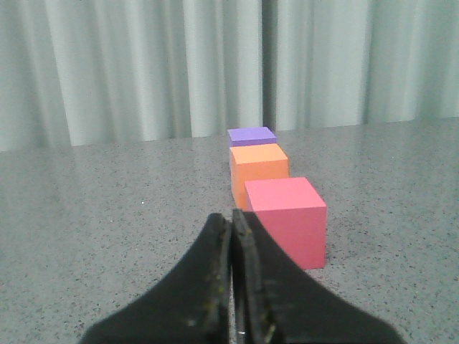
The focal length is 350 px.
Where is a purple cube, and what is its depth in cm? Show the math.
Pixel: (260, 135)
Opposite edges: (228, 138), (273, 134)
Apparent span = √((273 − 228)² + (138 − 134)²) = 45 px
True span ≈ 6.4 cm
Distance from the camera = focal length × true span ÷ apparent span = 350 × 6.4 ÷ 45 = 49.8 cm
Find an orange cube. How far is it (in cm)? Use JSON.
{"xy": [260, 161], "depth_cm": 38.3}
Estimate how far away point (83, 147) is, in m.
0.668
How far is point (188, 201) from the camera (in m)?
0.435
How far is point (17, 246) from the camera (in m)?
0.357
